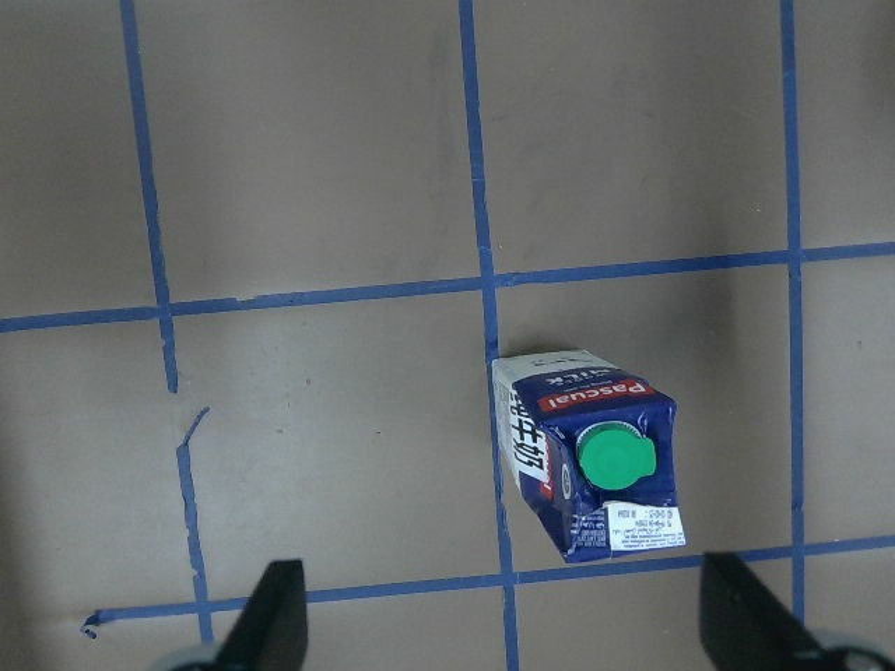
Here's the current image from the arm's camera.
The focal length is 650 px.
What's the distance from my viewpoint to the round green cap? About 12.3 in
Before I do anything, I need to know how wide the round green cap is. About 1.4 in
